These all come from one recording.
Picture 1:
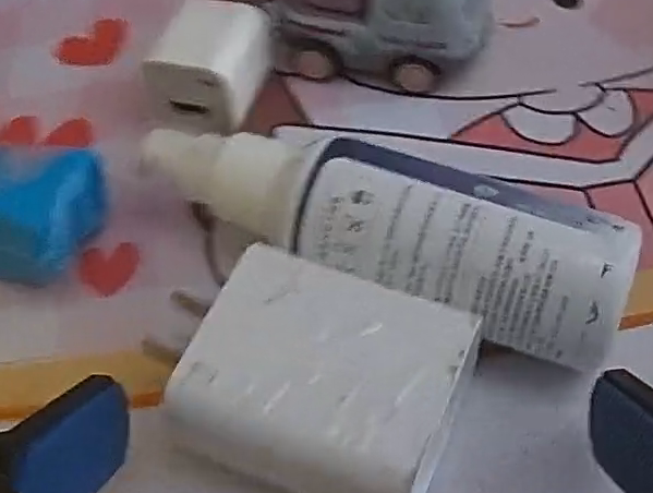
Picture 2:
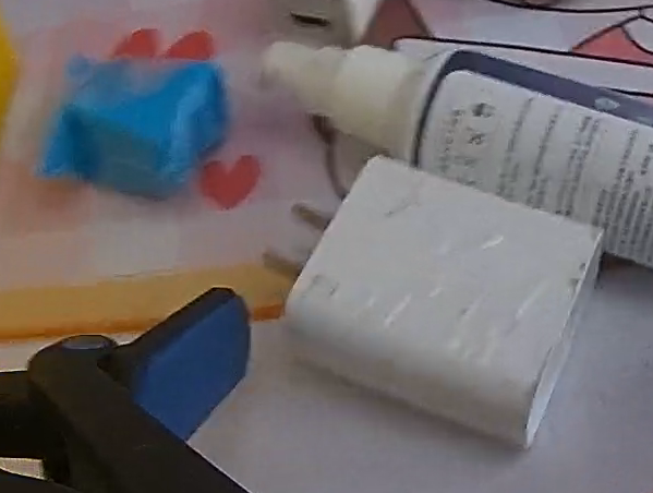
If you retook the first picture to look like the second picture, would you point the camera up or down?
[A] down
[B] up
[A]

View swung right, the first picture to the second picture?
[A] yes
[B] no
[B]

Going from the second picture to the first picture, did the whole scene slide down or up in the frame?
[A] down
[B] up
[A]

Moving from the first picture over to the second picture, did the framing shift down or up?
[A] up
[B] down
[B]

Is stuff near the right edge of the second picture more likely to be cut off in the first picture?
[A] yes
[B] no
[B]

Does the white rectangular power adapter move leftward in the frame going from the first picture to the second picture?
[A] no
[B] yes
[A]

